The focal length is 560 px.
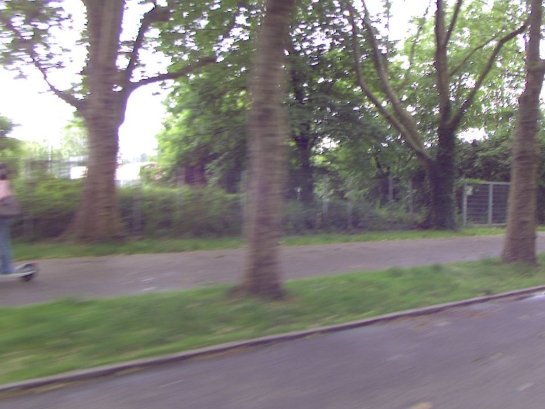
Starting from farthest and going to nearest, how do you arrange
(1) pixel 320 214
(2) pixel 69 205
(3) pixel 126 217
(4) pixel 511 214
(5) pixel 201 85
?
1. (5) pixel 201 85
2. (1) pixel 320 214
3. (3) pixel 126 217
4. (2) pixel 69 205
5. (4) pixel 511 214

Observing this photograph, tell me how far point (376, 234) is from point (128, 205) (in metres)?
8.33

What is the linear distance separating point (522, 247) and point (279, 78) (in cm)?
764

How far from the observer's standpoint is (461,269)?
11316mm

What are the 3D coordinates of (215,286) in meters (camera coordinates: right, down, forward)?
(-0.84, 1.19, 8.46)

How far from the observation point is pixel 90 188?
13.5 metres

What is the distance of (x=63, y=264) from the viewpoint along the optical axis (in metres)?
10.8

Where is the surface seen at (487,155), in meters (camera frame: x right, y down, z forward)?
(11.38, -2.50, 28.83)

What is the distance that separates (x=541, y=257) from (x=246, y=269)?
8.76 metres

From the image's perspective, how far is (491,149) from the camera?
28.0 metres

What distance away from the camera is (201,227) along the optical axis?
662 inches

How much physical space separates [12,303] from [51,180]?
7326 millimetres

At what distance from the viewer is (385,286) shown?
9347 millimetres

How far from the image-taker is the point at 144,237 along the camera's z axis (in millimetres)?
15326

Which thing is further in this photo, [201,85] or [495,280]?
[201,85]

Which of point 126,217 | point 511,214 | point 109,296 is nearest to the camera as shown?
point 109,296

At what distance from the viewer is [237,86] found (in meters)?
26.5

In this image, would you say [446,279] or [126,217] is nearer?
[446,279]

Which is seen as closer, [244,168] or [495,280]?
[495,280]

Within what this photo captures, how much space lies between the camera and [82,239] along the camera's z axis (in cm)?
1341

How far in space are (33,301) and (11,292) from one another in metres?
1.16

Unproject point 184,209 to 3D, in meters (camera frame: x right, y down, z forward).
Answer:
(-2.52, 0.14, 16.35)

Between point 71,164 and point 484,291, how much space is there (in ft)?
33.7
